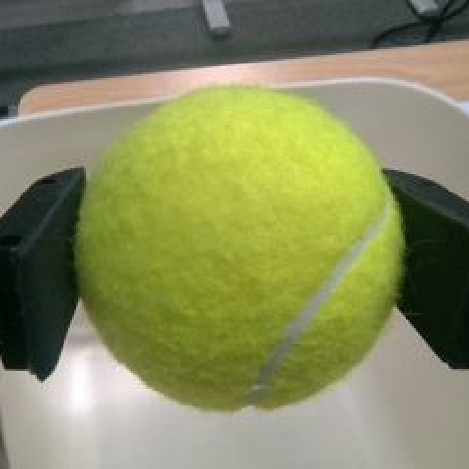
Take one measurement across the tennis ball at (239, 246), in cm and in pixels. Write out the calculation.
Actual span: about 5.1 cm
Opposite edges: (239, 86), (239, 409)
Apparent span = 409 - 86 = 323 px
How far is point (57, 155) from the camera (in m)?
0.143
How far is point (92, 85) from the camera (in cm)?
37.0
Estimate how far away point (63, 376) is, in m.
0.226
